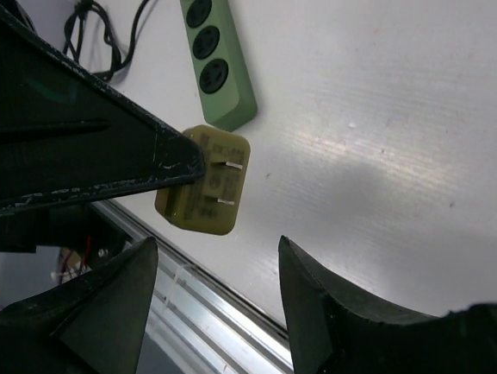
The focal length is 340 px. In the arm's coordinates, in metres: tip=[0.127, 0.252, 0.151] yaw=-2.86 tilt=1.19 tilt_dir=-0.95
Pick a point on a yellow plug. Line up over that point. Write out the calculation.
Yellow plug: pixel (205, 181)
Where the gripper would land: (344, 257)
Gap right in the picture ≈ 0.014 m (as if seen from straight overhead; perspective puts the point's pixel left of the landing spot)
Gap up in the picture ≈ 0.023 m
Picture right, in the arm's axes = (cos(yaw), sin(yaw)) = (cos(-2.86), sin(-2.86)) = (-0.961, -0.278)
Picture up, in the arm's axes = (-sin(yaw), cos(yaw)) = (0.278, -0.961)
Move = gap right · picture right + gap up · picture up = 0.014 · (-0.961, -0.278) + 0.023 · (0.278, -0.961) = (-0.007, -0.026) m
Target = tip + move = (0.127, 0.252) + (-0.007, -0.026) = (0.120, 0.226) m
Length of the move = √((-0.007)² + (-0.026)²) = 0.027 m
Lined up already (within 0.02 m)? 0.027 ≥ 0.02, so no
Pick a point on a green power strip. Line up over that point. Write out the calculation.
Green power strip: pixel (217, 60)
Where the gripper would land: (344, 257)
Gap right in the picture ≈ -0.100 m
Gap up in the picture ≈ 0.192 m
Picture right, in the arm's axes = (cos(yaw), sin(yaw)) = (cos(-2.86), sin(-2.86)) = (-0.961, -0.278)
Picture up, in the arm's axes = (-sin(yaw), cos(yaw)) = (0.278, -0.961)
Move = gap right · picture right + gap up · picture up = -0.100 · (-0.961, -0.278) + 0.192 · (0.278, -0.961) = (0.149, -0.157) m
Target = tip + move = (0.127, 0.252) + (0.149, -0.157) = (0.276, 0.095) m
Length of the move = √(0.149² + (-0.157)²) = 0.216 m
Lined up already (within 0.02 m)? 0.216 ≥ 0.02, so no
